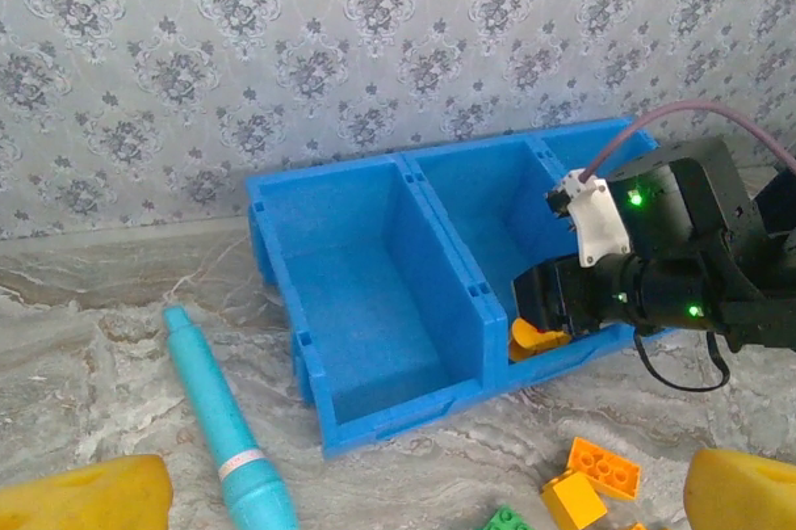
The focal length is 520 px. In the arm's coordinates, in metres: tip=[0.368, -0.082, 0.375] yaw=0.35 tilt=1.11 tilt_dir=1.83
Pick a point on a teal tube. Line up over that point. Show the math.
Teal tube: at (258, 500)
Where the gripper would land: below the image
Error right in the image ≈ -0.071 m
Error up in the image ≈ 0.075 m
Image right, in the arm's axes = (cos(yaw), sin(yaw)) = (cos(0.35), sin(0.35)) = (0.939, 0.343)
Image up, in the arm's axes = (-sin(yaw), cos(yaw)) = (-0.343, 0.939)
Move = error right × image right + error up × image up = -0.071 × (0.939, 0.343) + 0.075 × (-0.343, 0.939) = (-0.092, 0.046) m
Goal = tip + move = (0.368, -0.082) + (-0.092, 0.046) = (0.276, -0.036) m
Length of the move = √((-0.092)² + 0.046²) = 0.103 m
Lined up already (within 0.02 m)? 0.103 ≥ 0.02, so no
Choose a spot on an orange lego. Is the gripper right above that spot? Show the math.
Orange lego: at (614, 476)
Where the gripper would land: below the image
Error right in the image ≈ 0.226 m
Error up in the image ≈ 0.114 m
Image right, in the arm's axes = (cos(yaw), sin(yaw)) = (cos(0.35), sin(0.35)) = (0.939, 0.343)
Image up, in the arm's axes = (-sin(yaw), cos(yaw)) = (-0.343, 0.939)
Move = error right × image right + error up × image up = 0.226 × (0.939, 0.343) + 0.114 × (-0.343, 0.939) = (0.173, 0.185) m
Goal = tip + move = (0.368, -0.082) + (0.173, 0.185) = (0.541, 0.103) m
Length of the move = √(0.173² + 0.185²) = 0.253 m
Lined up (within 0.02 m)? 0.253 ≥ 0.02, so no
